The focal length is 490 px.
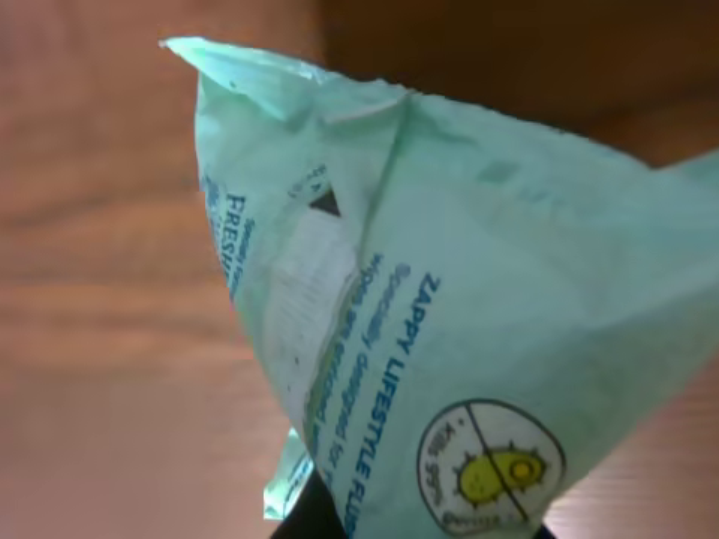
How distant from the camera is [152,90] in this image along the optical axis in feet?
0.40

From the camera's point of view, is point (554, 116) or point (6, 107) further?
point (6, 107)

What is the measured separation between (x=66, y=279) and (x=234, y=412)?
0.211ft

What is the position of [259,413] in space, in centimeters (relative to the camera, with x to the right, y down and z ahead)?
(-3.1, 4.5, 15.4)

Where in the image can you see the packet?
(519,330)

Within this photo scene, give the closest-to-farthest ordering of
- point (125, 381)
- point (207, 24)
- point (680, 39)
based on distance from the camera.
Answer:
point (680, 39) < point (207, 24) < point (125, 381)

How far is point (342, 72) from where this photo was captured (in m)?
0.11

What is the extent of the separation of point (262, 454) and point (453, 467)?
0.11 m

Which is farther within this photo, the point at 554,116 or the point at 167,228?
the point at 167,228

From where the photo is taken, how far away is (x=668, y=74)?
0.313ft

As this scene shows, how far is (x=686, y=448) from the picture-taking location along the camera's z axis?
126 millimetres

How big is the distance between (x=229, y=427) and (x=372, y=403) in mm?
108

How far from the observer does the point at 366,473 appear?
0.07 m

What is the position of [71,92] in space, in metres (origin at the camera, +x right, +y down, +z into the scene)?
(-0.073, -0.045, 0.128)

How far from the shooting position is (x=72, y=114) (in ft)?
0.43

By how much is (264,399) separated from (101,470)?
78 millimetres

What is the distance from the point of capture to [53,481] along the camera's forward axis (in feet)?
0.62

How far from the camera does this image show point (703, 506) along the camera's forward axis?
13.1 cm
